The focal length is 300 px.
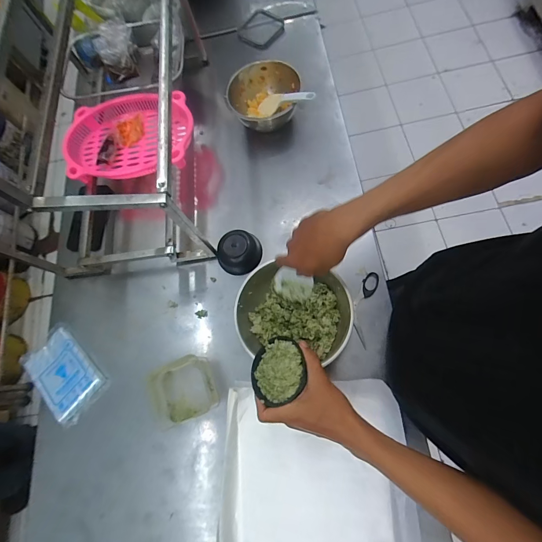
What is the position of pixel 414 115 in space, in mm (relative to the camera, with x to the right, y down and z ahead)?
(794, -857, 1663)

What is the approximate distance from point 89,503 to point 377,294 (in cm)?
62.0

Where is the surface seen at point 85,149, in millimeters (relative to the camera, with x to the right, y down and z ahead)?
(-421, -275, 682)

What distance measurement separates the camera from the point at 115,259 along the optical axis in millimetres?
595

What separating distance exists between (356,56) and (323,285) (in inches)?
75.57

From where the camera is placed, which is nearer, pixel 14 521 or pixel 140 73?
pixel 140 73

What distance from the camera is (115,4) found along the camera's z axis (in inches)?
32.10

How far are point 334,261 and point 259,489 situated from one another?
1.278 ft

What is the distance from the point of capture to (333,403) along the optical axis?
0.384 m

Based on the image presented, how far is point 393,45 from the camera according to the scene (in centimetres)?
181.6

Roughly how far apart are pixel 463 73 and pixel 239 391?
208.6cm

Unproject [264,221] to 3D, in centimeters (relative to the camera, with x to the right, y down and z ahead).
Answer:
(-1.5, -10.5, 64.2)

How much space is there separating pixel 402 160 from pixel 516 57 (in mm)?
838

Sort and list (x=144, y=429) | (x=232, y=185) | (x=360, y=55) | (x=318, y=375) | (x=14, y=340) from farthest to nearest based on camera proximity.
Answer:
(x=360, y=55) → (x=14, y=340) → (x=232, y=185) → (x=144, y=429) → (x=318, y=375)

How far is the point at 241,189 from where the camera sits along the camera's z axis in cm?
66.7

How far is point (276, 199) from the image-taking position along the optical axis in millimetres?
648

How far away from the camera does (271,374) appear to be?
428mm

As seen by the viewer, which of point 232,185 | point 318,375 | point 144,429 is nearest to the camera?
point 318,375

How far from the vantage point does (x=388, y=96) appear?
5.671 feet

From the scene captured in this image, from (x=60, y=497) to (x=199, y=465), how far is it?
23.9cm

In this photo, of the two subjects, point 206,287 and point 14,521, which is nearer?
point 206,287

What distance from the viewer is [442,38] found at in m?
1.764

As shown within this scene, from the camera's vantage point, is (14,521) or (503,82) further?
(503,82)
